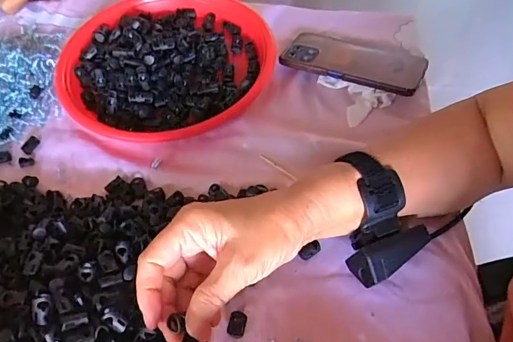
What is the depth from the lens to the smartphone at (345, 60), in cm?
47.6
